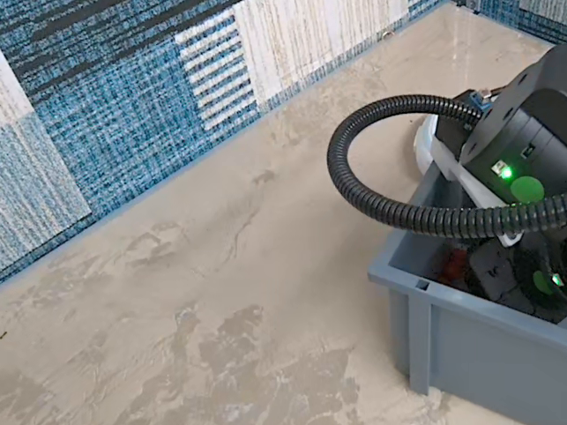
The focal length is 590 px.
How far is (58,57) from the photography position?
0.556 m

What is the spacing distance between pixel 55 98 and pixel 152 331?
21.1 cm

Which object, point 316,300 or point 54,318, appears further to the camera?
point 54,318

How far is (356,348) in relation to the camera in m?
0.452

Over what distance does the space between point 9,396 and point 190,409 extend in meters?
0.143

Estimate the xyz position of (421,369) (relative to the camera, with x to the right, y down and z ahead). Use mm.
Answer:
(97, 102, 393)

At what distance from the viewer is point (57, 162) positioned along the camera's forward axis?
594 millimetres

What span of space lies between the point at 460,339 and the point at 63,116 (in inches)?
15.95

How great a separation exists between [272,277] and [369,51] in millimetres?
359

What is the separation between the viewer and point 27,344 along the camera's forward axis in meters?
0.520

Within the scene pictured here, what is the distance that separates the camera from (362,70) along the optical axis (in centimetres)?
69.8

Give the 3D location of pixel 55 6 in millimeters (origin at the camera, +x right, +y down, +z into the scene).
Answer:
(-176, -154, 538)

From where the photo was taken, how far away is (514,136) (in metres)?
0.256

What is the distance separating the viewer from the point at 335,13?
0.715 meters

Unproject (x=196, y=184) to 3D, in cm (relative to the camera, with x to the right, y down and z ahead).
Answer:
(-8.0, -2.4, 62.1)

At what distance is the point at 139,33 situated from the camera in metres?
0.591

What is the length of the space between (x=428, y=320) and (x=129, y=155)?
0.385m

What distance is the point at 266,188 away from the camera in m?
0.600
